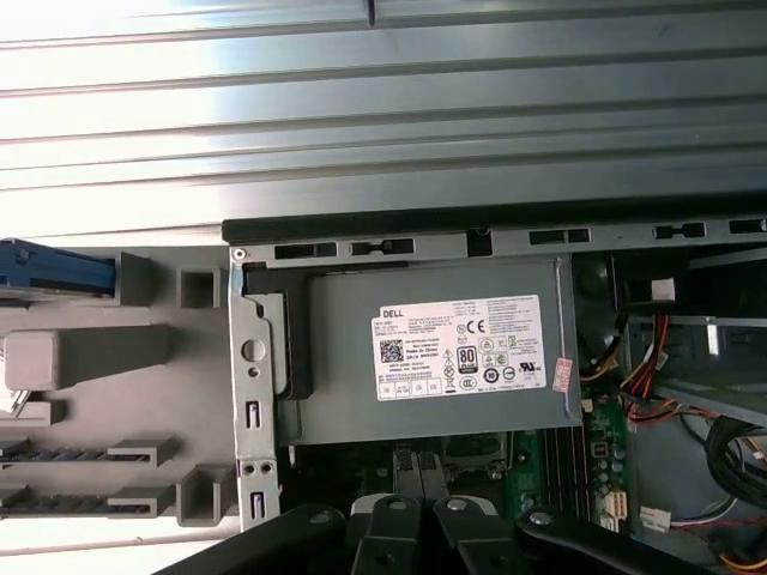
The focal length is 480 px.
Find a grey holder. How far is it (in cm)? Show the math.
Position in the image: (121, 361)
Opposite edges: (88, 329), (90, 380)
Size in pixels = √((90 - 88)² + (380 - 329)²) = 51 px
Actual size ≈ 2.9 cm
Distance from the camera = focal length × actual size / size in pixels = 480 × 2.9 / 51 = 27.3 cm
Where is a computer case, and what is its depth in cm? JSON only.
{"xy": [254, 361], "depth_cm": 20.1}
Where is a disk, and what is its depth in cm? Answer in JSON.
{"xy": [54, 270], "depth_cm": 27.0}
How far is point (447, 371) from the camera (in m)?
0.22
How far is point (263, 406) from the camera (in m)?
0.20
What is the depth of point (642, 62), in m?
0.39
